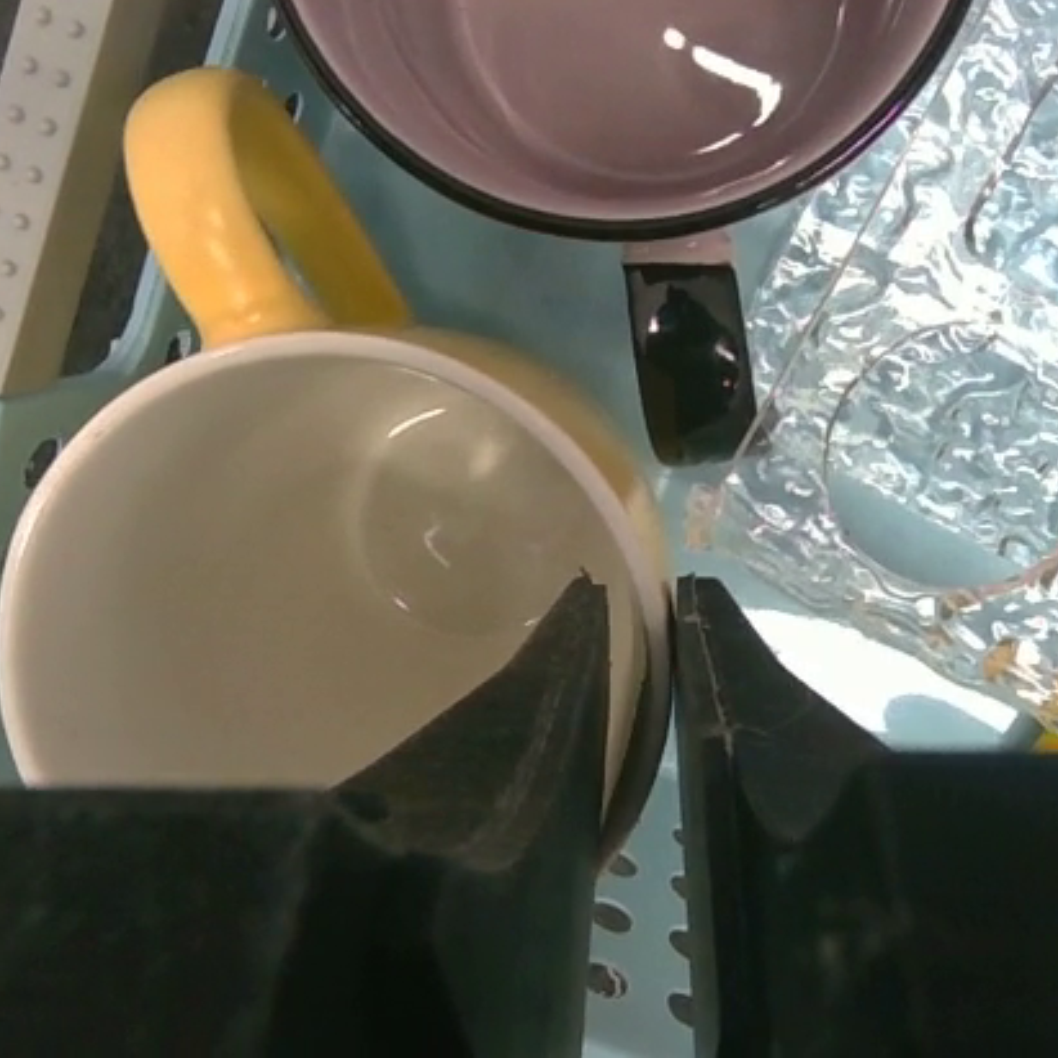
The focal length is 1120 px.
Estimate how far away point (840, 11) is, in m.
0.210
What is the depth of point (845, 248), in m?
0.154
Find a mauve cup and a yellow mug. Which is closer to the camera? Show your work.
Mauve cup: at (626, 14), depth ≈ 21.1 cm
Yellow mug: at (315, 518), depth ≈ 16.0 cm
Depths: 16.0 < 21.1
Closer: yellow mug
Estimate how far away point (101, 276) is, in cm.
16.1
